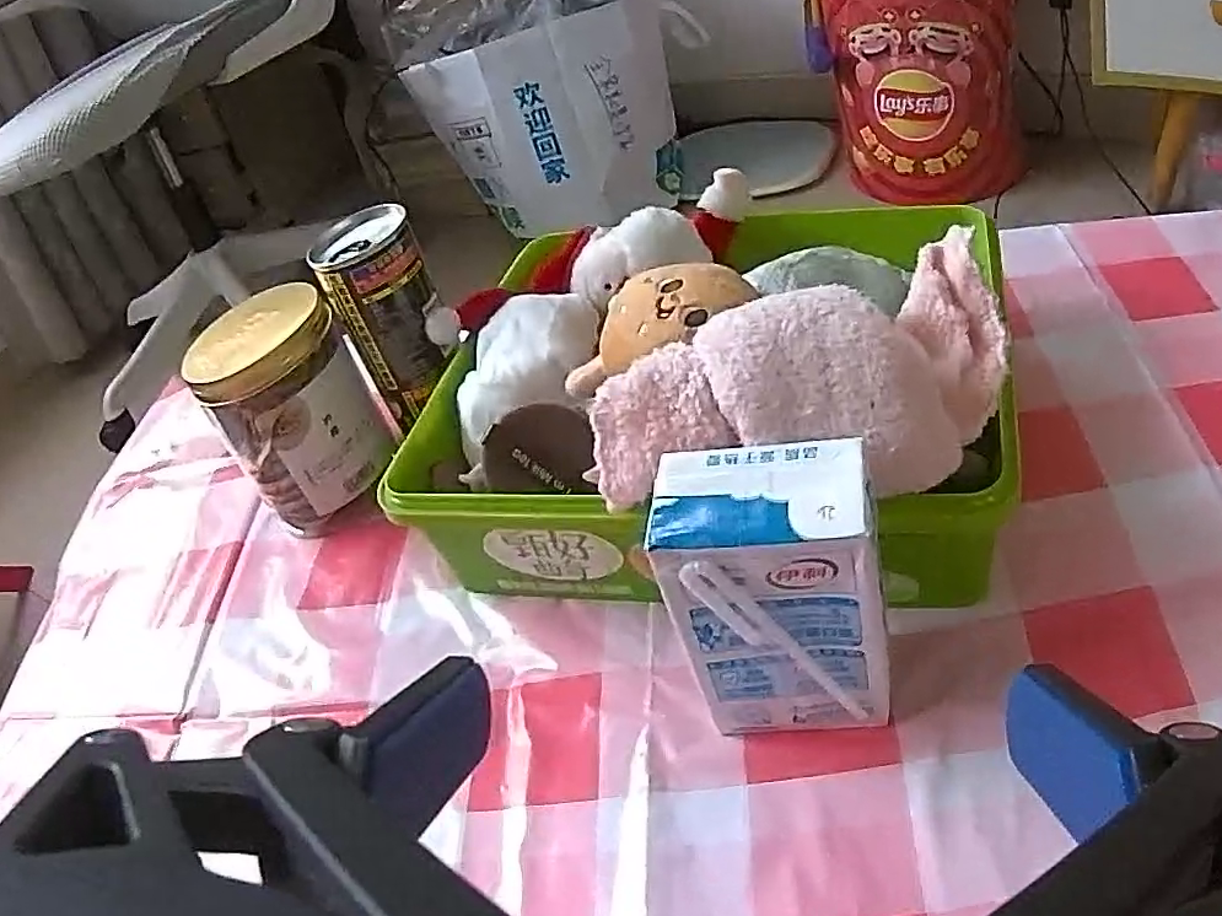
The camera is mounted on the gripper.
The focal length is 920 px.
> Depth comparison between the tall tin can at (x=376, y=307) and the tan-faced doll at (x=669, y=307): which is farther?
That would be the tall tin can.
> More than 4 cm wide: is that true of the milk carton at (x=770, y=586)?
Yes
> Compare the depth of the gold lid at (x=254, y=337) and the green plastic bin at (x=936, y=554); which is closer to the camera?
That would be the green plastic bin.
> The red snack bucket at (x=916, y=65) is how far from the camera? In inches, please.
39.7 in.
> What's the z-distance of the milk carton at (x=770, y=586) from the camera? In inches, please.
I'd estimate 10.1 in.
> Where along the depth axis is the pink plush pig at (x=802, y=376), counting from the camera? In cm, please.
About 27.5 cm.
